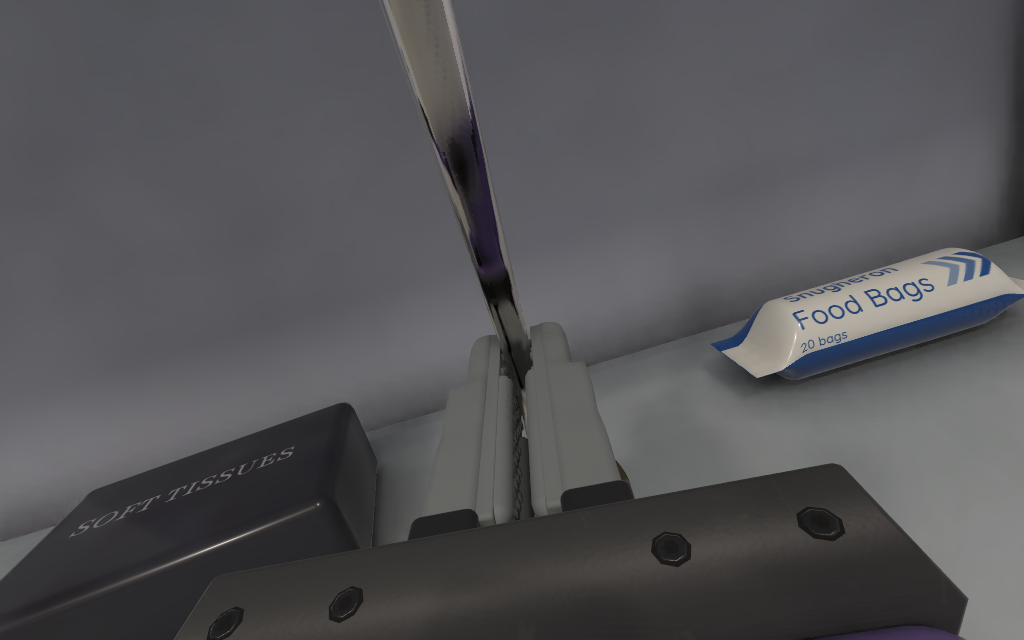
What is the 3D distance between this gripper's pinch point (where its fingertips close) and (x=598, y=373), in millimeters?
222

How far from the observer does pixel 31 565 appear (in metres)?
0.214

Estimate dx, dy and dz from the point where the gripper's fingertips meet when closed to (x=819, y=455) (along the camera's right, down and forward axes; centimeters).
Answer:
(15.2, 5.4, 7.2)

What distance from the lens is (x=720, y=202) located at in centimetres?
37.5

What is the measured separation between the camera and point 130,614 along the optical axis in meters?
0.191

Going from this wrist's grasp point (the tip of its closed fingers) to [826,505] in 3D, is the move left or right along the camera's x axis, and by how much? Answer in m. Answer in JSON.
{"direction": "right", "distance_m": 0.035}

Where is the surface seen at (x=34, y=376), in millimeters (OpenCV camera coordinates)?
(-384, 45, 356)

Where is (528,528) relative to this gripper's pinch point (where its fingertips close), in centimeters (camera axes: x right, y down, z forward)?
(-0.2, 1.4, -9.0)

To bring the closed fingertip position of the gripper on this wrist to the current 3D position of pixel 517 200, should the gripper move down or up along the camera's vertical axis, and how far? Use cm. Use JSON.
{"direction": "up", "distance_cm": 11.1}

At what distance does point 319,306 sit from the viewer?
36.4cm

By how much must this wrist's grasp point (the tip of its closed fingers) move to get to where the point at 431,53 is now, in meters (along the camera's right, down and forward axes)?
(-0.024, -0.080, -0.045)

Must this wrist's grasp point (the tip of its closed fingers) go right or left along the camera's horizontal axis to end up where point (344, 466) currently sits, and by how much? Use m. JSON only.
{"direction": "left", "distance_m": 0.095}

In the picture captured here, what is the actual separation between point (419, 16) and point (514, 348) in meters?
0.089

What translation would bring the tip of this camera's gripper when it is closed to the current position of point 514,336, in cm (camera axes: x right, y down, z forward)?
(-0.4, -1.0, -2.0)

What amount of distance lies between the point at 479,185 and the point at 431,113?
2.1 centimetres

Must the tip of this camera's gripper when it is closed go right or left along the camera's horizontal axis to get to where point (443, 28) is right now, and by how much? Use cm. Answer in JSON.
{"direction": "left", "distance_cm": 2.1}

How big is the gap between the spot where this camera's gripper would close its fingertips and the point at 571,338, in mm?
251

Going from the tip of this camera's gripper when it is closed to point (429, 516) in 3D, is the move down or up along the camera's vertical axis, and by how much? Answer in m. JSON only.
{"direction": "down", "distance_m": 0.020}

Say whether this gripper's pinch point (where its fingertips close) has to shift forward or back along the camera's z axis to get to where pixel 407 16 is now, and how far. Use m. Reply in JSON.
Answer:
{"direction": "back", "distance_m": 0.048}
